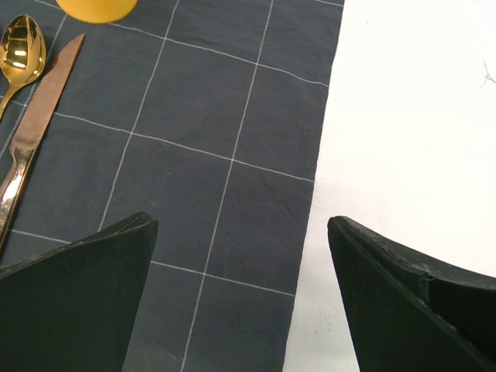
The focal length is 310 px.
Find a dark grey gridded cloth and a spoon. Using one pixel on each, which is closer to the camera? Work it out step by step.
Dark grey gridded cloth: at (187, 122), depth ≈ 26.2 cm
Spoon: at (23, 49), depth ≈ 23.6 cm
Comparison: 23.6 < 26.2
Answer: spoon
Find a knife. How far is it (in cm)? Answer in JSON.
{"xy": [28, 136], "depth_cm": 23.9}
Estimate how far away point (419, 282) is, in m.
0.074
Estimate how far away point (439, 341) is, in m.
0.067
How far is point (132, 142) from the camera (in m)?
0.251
